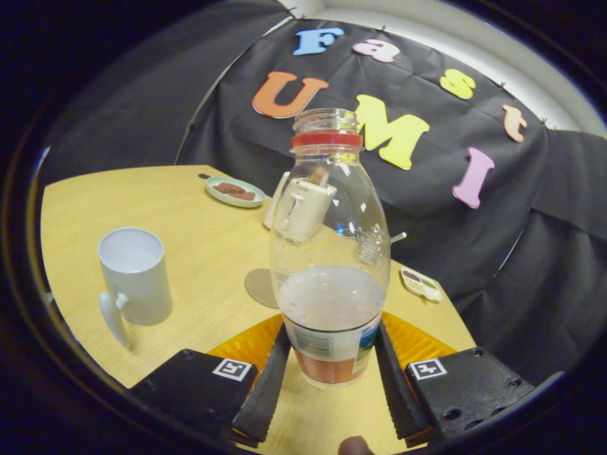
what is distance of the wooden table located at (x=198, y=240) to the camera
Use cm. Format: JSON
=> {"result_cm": 37.9}
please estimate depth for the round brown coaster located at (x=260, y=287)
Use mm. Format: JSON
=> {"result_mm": 318}
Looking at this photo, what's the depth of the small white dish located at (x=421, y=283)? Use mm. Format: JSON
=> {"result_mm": 526}
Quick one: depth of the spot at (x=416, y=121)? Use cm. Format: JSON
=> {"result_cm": 67.2}
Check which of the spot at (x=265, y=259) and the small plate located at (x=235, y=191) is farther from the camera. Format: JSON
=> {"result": "small plate located at (x=235, y=191)"}
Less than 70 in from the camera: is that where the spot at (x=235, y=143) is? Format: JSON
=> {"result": true}
